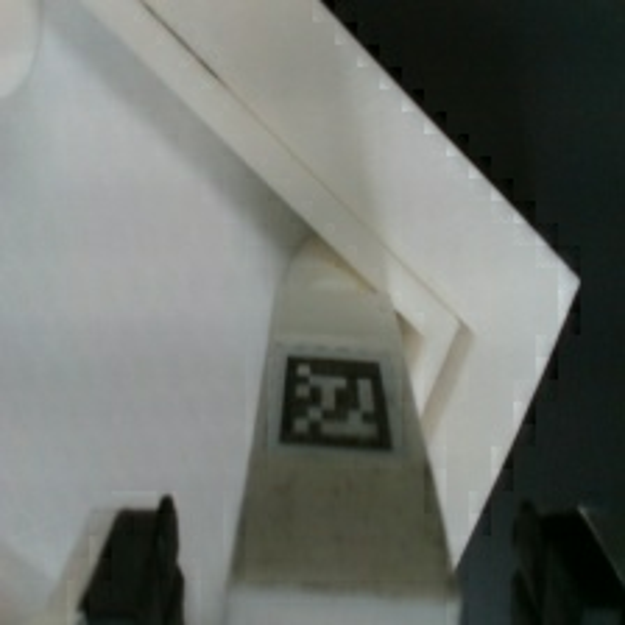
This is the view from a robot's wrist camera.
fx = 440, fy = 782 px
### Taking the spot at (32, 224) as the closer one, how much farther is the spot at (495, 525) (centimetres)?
2.4

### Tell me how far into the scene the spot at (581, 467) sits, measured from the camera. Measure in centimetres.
16.0

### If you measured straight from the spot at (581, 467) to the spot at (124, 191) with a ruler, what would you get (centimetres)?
16.7

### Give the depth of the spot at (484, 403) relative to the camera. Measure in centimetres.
12.7

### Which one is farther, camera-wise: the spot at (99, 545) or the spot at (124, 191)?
spot at (124, 191)

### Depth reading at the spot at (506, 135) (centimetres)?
13.7

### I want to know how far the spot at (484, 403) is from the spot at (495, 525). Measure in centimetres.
5.2

